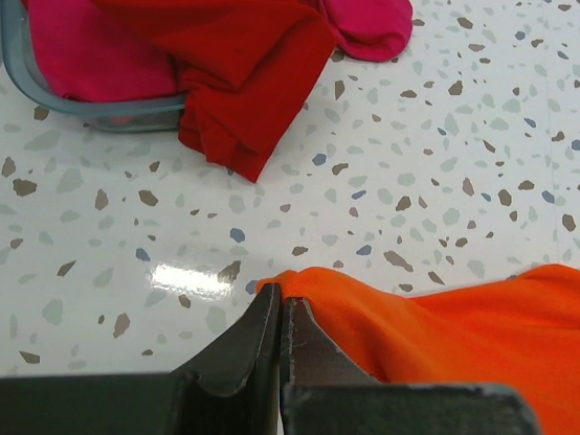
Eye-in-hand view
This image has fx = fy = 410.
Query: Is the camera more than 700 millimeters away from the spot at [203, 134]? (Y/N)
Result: N.
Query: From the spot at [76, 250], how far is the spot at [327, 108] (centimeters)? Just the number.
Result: 28.1
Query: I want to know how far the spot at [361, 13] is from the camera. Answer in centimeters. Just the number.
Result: 44.5
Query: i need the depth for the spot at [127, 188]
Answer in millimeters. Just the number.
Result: 392
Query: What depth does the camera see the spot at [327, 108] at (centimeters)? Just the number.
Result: 43.8
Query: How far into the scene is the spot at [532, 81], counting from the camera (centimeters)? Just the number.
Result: 47.1
